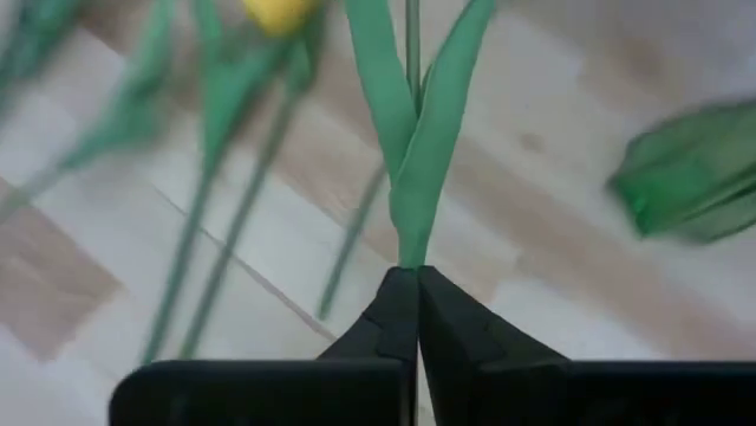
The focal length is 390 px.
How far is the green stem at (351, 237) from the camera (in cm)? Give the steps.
Real size ≈ 8.3 cm
Edges: (319, 317), (380, 167)
Size in pixels = √((380 - 319)² + (317 - 167)²) = 162 px
Distance = focal length × real size / size in pixels = 390 × 8.3 / 162 = 20.0 cm
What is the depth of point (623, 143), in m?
0.22
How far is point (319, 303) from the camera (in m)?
0.18
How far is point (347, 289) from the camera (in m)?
0.19
